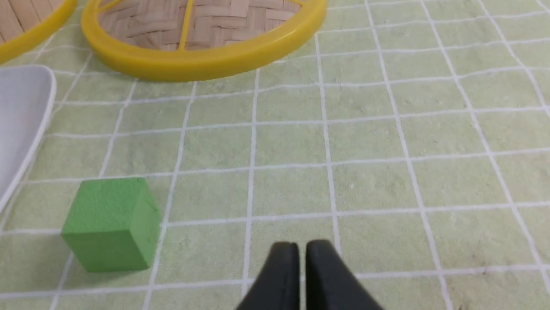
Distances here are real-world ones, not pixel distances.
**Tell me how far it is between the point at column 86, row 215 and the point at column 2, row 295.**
2.7 in

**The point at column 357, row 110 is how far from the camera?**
13.0 in

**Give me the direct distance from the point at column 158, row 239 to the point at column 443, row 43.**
10.1 in

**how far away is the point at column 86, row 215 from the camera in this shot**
9.2 in

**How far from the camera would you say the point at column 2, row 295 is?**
10.0 in

